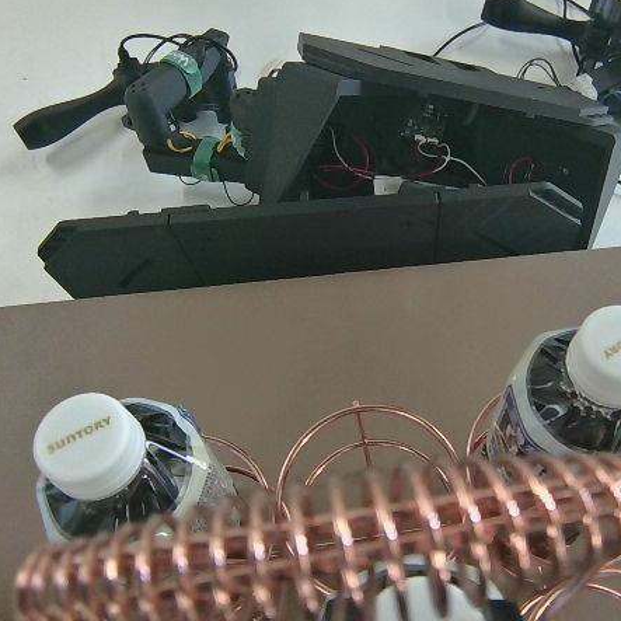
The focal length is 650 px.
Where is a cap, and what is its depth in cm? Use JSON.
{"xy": [90, 439], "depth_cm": 21.4}
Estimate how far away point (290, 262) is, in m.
0.49
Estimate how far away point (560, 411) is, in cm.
23.4
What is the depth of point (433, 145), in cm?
56.1
